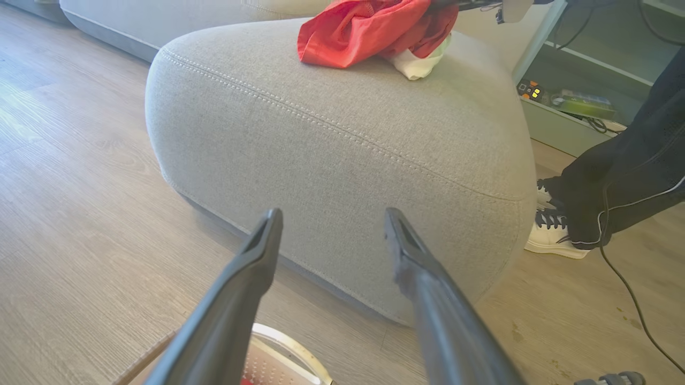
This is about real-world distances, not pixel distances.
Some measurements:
- distance pixel (x=130, y=303) and pixel (x=92, y=55)
- Approximately 44.0 inches.
- distance pixel (x=231, y=282) and pixel (x=419, y=15)
- Approximately 14.7 inches.
- distance pixel (x=494, y=149) and pixel (x=448, y=182)
- Approximately 3.1 inches.
- Between pixel (x=130, y=303) and pixel (x=448, y=182), which is at greater depth?
- Pixel (x=130, y=303).
